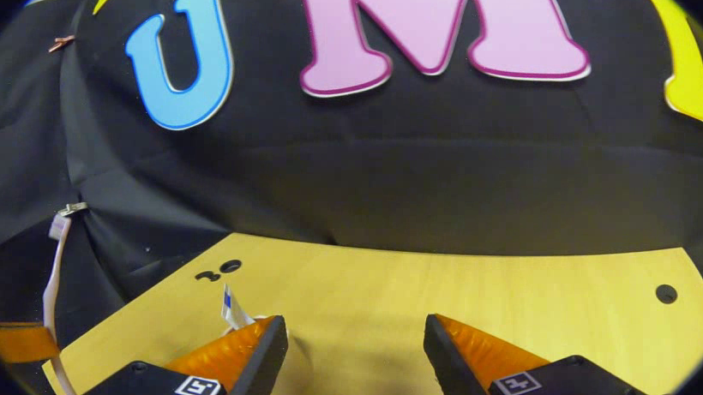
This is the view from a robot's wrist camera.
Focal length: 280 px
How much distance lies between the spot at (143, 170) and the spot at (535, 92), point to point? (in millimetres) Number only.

857

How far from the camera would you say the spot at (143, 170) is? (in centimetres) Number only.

59.2

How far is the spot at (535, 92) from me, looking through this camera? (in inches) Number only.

9.6

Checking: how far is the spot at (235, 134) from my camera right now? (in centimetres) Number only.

43.3

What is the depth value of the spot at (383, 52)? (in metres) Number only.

0.280

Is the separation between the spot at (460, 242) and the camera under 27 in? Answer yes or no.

yes

